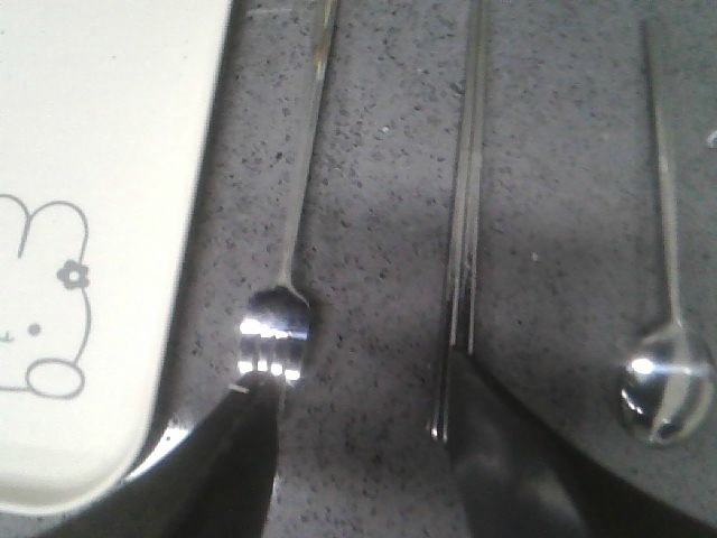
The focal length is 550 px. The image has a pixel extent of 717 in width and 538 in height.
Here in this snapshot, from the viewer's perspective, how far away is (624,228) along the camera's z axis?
0.769ft

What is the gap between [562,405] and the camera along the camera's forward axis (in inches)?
8.59

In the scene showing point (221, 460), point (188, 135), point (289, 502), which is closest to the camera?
point (221, 460)

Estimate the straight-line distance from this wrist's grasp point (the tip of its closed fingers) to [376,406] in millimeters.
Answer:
100

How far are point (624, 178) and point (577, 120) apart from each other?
0.106 ft

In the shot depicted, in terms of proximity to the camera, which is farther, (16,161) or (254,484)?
(16,161)

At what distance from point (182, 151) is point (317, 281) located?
76 millimetres

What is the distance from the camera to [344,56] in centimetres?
24.0

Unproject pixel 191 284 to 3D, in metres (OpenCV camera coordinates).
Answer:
(-0.064, 0.011, 0.215)

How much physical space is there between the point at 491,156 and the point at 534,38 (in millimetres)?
61

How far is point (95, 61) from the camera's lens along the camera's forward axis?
0.23 m

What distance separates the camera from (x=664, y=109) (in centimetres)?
24.6

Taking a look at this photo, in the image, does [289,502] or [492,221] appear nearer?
[289,502]

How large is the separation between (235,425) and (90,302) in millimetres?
143

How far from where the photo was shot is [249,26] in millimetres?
239

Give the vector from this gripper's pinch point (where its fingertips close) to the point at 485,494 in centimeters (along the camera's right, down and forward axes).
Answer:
(1.6, 0.2, -3.7)

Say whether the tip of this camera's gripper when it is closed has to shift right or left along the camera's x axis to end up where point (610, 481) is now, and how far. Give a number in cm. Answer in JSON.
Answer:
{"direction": "right", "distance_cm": 3.0}

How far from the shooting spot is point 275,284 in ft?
0.72

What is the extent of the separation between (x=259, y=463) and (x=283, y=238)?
14.3cm

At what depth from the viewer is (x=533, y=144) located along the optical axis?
0.783 ft

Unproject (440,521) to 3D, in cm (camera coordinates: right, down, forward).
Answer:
(3.2, 9.9, 20.7)

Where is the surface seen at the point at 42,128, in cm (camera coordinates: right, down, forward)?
(-12.4, -5.1, 22.1)

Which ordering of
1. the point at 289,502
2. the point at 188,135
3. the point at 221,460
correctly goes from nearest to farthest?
the point at 221,460 < the point at 289,502 < the point at 188,135

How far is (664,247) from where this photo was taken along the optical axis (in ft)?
0.77

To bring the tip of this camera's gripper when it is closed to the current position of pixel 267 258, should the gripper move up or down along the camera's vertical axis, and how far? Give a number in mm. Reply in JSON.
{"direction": "up", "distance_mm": 31}

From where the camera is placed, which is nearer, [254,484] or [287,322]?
[254,484]

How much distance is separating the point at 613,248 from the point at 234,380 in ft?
0.54
